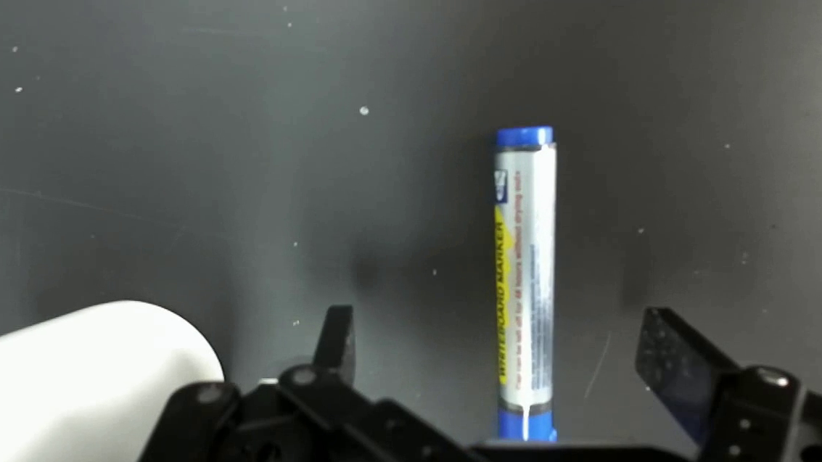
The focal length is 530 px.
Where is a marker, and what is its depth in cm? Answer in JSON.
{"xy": [526, 275], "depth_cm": 16.7}
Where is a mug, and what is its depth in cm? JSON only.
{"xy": [79, 414], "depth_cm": 12.9}
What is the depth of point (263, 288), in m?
0.193
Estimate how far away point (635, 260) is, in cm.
18.0
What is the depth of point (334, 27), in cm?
17.2
